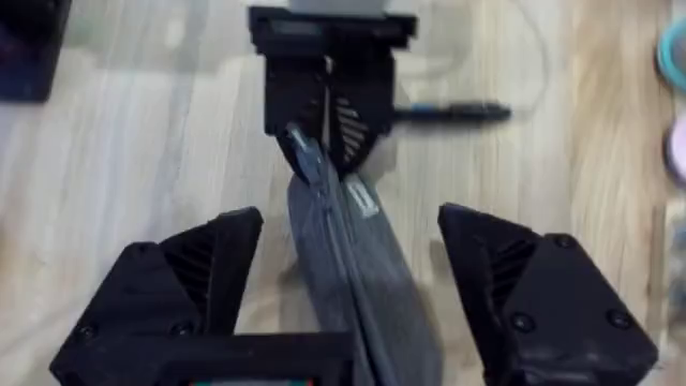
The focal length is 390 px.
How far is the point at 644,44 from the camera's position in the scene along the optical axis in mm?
370

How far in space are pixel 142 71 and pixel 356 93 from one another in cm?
26.3

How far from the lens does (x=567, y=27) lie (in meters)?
0.378

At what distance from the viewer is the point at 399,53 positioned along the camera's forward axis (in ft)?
1.261

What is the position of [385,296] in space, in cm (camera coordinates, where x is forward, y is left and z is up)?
(26.9, -2.6, -7.5)

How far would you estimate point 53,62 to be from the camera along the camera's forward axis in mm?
407

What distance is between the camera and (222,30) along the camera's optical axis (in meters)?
0.401

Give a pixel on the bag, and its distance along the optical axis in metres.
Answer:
(359, 280), 0.264 metres

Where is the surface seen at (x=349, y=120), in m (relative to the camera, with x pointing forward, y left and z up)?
(0.270, -0.002, 0.046)

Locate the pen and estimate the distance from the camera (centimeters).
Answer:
[450, 109], 36.2 centimeters

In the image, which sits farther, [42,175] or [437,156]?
[42,175]

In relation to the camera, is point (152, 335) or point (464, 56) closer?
point (152, 335)

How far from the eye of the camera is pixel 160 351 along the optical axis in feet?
0.328

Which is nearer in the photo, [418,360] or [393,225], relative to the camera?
[418,360]

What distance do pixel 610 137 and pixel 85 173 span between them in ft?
1.641

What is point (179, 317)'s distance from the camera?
0.114 m

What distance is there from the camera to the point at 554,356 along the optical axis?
0.329ft

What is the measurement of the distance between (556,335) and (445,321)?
24.8cm

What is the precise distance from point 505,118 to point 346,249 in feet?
0.678
